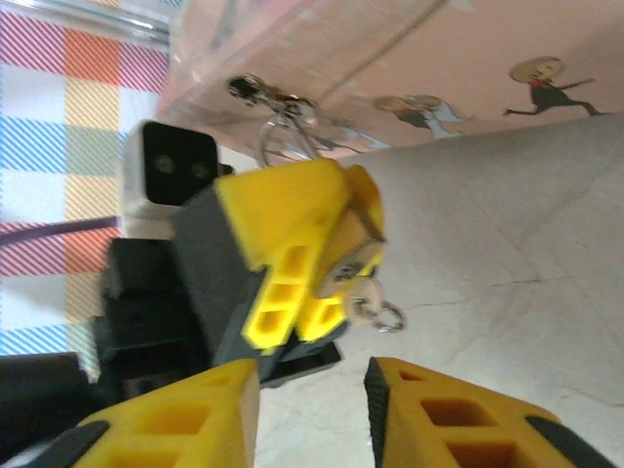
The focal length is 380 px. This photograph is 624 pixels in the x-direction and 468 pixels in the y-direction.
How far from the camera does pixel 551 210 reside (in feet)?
0.537

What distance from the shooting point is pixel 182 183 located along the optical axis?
0.178 meters

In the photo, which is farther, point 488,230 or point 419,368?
point 488,230

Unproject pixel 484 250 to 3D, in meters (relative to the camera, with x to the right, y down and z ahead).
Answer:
(0.088, 0.007, 0.189)

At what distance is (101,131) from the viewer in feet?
2.301

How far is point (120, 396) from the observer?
0.122 meters

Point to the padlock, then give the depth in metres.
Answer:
(356,249), 0.112 metres

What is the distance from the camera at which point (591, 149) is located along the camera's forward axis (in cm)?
15.1

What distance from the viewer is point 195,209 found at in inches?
5.08

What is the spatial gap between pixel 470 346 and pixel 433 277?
0.134ft

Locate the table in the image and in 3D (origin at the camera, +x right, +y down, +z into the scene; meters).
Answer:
[517, 235], at (0.097, 0.000, 0.176)

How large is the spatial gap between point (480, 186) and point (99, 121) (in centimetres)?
71.6

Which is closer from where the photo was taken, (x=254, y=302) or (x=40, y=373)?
(x=254, y=302)

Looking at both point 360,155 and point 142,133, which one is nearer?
point 142,133

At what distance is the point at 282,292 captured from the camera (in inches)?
4.69

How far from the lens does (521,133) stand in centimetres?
17.4

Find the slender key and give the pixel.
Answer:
(363, 308)

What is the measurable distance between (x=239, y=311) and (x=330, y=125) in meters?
0.100

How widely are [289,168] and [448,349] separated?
14.7 cm

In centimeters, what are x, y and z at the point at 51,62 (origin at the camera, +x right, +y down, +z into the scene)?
(-44.7, -30.1, 66.1)
